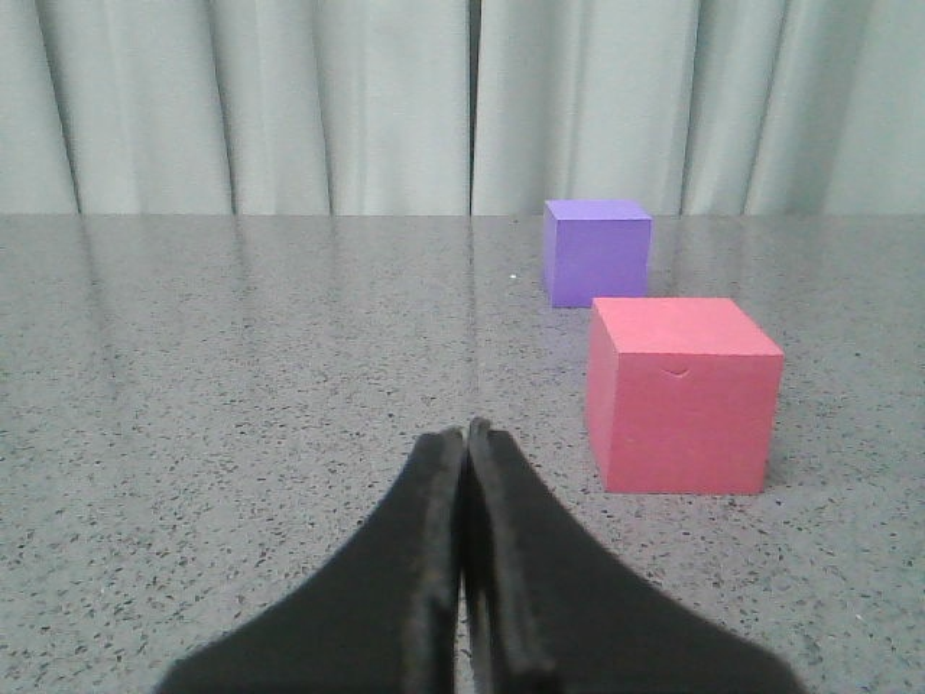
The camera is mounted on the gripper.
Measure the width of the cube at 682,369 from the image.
A gripper closing on the cube at 682,369 needs an opening of about 3.0 inches.

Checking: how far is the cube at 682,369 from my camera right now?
From the lens, the cube at 682,369 is about 10.1 inches away.

